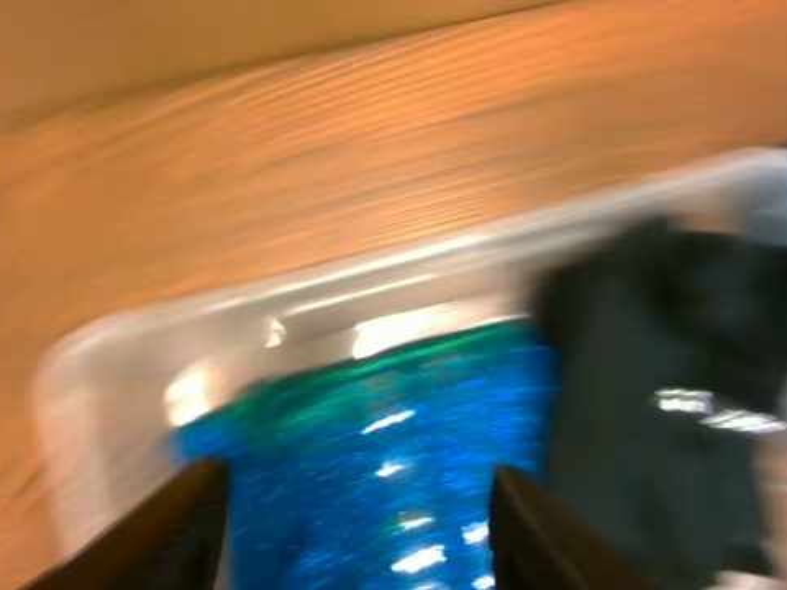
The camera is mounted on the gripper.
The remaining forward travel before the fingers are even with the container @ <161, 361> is 25 centimetres.
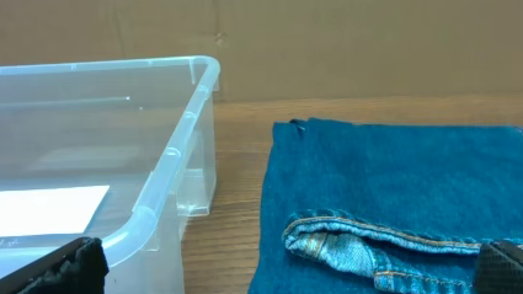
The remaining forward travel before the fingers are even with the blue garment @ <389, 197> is 20 centimetres.
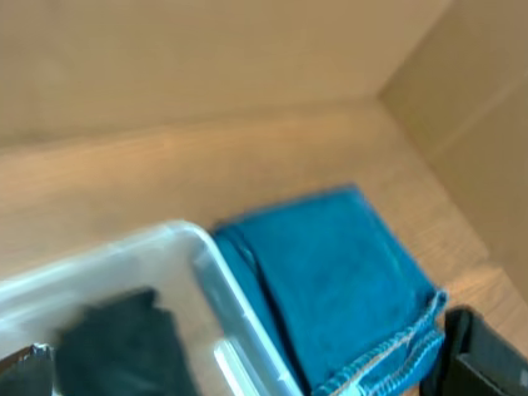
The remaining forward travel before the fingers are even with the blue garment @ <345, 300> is 32 centimetres.
